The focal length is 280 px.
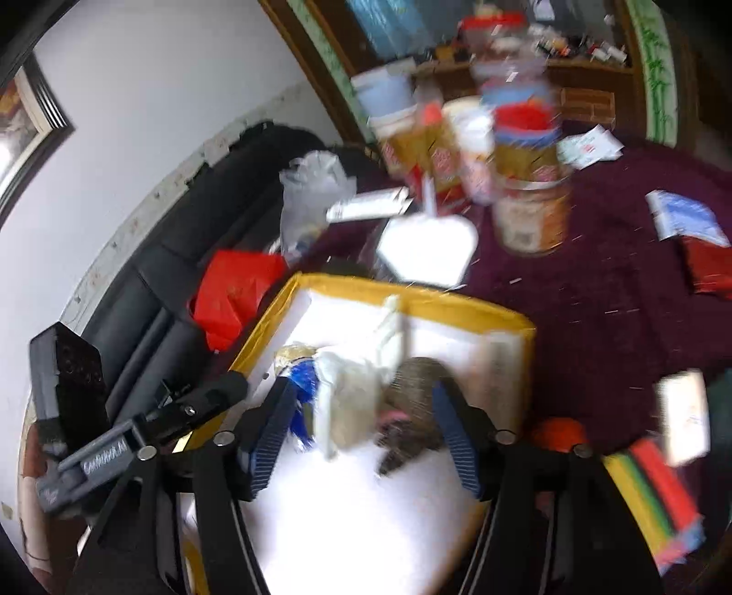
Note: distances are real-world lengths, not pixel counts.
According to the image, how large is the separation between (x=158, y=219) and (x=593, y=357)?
1.416m

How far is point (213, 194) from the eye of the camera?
0.958 metres

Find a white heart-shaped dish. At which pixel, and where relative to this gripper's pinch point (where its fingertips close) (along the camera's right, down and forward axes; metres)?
(425, 247), offset (0.066, -0.105, 0.176)

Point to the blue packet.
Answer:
(301,380)

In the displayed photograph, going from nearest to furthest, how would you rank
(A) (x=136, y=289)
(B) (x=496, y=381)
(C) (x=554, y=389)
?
1. (B) (x=496, y=381)
2. (C) (x=554, y=389)
3. (A) (x=136, y=289)

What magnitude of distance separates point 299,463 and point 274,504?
0.045 m

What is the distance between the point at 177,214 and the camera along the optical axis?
2.957 ft

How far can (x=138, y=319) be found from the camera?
0.785 m

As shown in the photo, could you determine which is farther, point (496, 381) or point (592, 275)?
point (592, 275)

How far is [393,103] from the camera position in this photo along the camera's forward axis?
0.899ft

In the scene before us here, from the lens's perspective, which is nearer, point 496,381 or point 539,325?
point 496,381

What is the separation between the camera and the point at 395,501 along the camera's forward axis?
161 mm

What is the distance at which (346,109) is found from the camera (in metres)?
1.292

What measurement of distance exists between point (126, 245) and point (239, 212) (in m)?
0.552

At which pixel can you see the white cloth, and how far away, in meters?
(347, 389), 0.178 meters

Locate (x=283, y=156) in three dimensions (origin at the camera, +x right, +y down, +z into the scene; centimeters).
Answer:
(-37.3, -69.4, 111.6)

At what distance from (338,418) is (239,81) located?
5.280ft

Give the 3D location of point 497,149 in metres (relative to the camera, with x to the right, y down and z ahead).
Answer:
(0.114, -0.137, 0.196)

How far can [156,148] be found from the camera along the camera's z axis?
84.0cm

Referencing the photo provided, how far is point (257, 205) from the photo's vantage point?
3.508 feet
